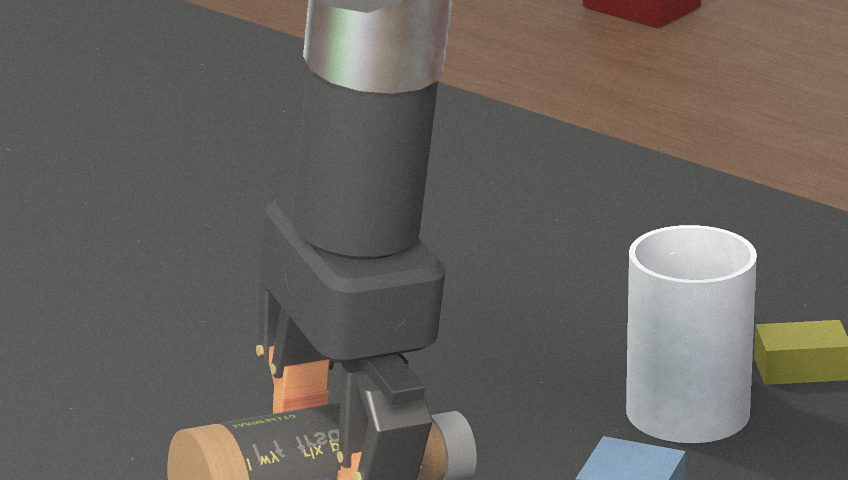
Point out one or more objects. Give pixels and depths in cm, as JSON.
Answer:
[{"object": "block", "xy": [801, 352], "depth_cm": 143.0}]

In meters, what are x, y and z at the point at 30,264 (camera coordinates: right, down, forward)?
(-0.232, 0.014, 1.580)

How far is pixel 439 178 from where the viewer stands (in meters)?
1.68

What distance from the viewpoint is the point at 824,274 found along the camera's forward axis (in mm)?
1550

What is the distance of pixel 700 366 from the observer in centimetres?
136.4

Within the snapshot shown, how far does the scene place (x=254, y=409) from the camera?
1.42 metres

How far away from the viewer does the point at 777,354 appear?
142.9 centimetres

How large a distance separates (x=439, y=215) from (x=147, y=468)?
0.33 metres

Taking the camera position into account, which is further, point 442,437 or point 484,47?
point 484,47

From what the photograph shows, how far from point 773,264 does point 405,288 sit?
0.58 metres

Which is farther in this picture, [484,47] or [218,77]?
[484,47]

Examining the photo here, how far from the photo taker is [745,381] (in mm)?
1386

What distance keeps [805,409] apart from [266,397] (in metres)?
0.29

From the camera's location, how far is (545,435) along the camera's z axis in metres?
1.39

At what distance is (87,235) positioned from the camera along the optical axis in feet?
5.29

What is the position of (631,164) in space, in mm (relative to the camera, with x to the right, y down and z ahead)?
(131, -48, 1689)

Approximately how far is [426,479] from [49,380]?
0.41 metres

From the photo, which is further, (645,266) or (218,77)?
(218,77)
